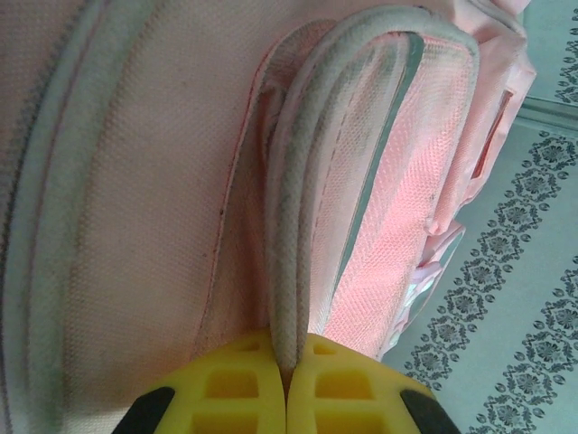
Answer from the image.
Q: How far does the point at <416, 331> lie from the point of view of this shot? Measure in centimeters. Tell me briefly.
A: About 65.2 centimeters from the camera.
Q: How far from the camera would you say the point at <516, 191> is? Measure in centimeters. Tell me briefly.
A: Around 62.2 centimeters.
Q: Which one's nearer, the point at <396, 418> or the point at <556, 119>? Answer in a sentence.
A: The nearer one is the point at <396, 418>.
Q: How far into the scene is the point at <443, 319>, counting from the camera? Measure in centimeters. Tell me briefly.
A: 63.3 centimeters or so.
